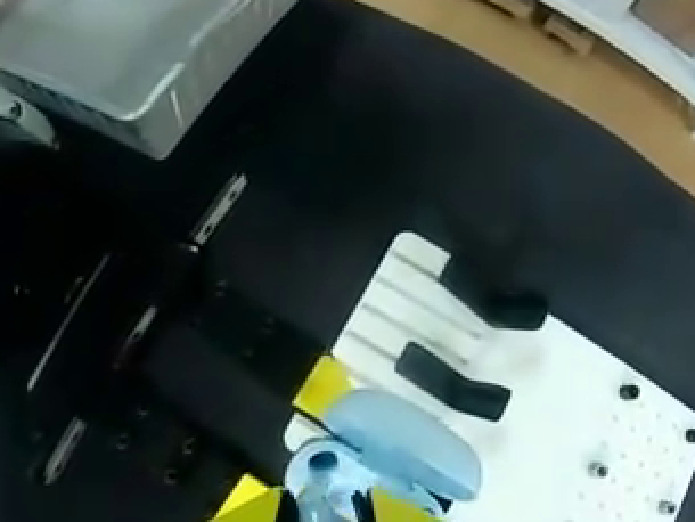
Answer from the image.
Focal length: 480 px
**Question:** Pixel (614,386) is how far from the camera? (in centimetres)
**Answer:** 29.5 cm

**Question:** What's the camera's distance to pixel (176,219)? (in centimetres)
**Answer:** 31.1 cm

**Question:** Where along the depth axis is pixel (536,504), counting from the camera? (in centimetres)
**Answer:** 26.5 cm

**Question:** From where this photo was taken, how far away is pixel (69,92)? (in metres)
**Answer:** 0.259 m

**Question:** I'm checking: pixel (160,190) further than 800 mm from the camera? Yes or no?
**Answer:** no

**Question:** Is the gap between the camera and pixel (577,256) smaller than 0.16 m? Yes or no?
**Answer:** no

